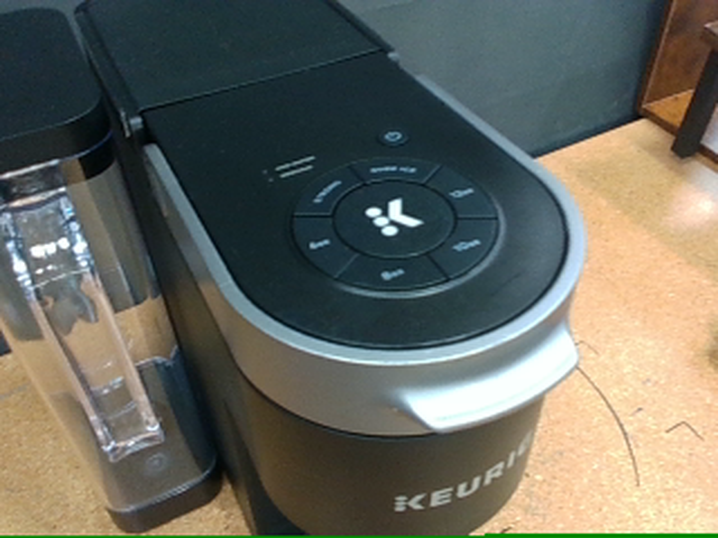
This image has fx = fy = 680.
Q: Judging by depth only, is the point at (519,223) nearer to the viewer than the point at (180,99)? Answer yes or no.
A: Yes.
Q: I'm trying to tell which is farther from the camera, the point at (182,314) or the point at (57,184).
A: point at (182,314)
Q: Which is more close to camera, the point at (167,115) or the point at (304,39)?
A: point at (167,115)
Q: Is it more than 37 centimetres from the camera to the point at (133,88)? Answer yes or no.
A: No.
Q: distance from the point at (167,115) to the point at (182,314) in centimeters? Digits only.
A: 10.1
